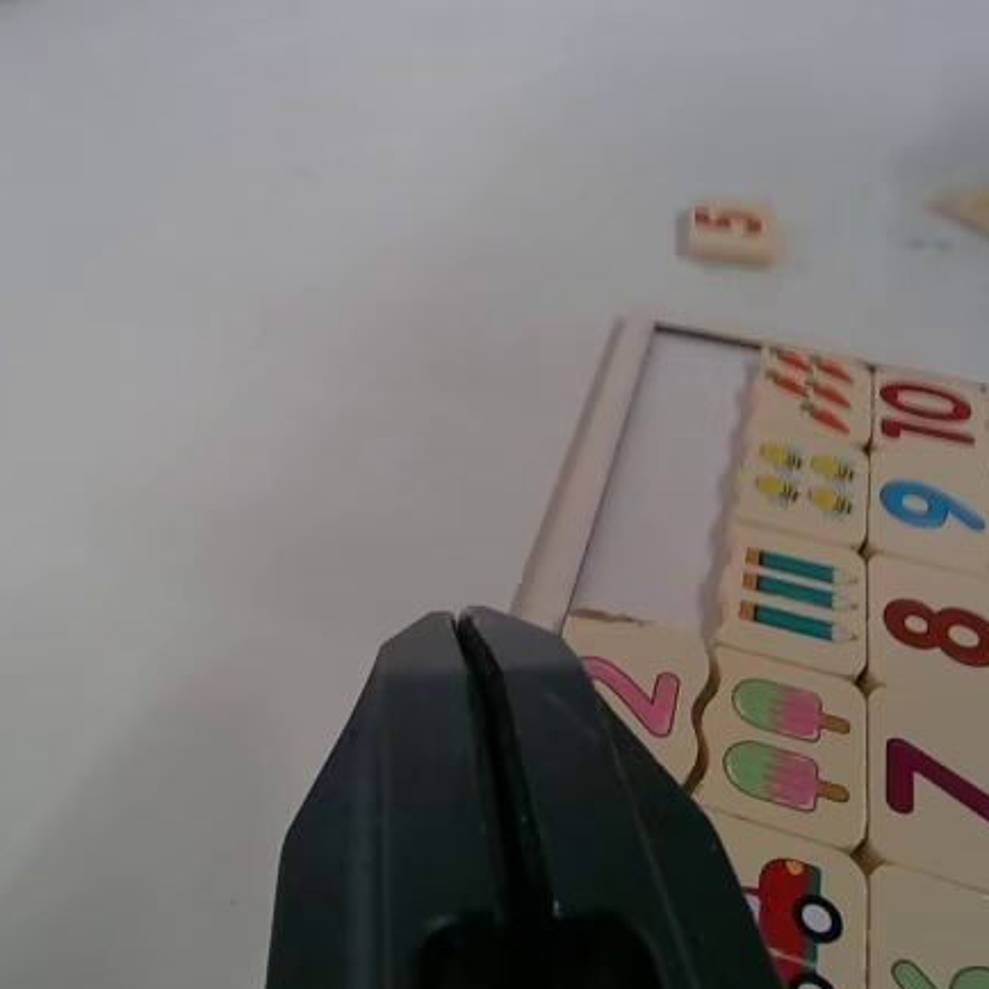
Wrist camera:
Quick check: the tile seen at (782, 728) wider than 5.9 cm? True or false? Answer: false
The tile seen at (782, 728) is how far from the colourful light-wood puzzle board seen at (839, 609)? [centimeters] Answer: 3.3
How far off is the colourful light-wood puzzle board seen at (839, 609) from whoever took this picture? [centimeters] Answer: 17.5
